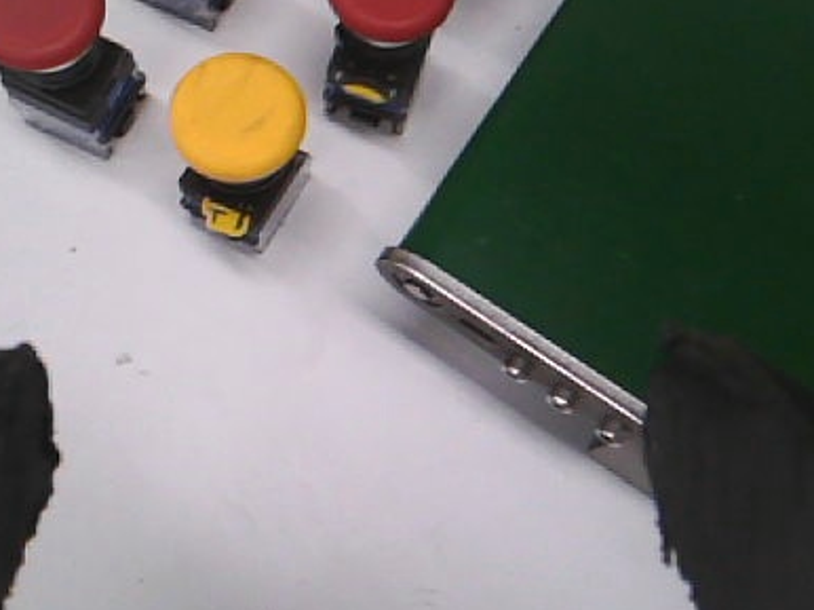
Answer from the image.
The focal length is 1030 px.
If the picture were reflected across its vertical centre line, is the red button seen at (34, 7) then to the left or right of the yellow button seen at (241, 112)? right
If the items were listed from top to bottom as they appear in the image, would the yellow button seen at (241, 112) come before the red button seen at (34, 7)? no
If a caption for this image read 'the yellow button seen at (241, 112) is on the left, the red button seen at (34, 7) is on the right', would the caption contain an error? yes
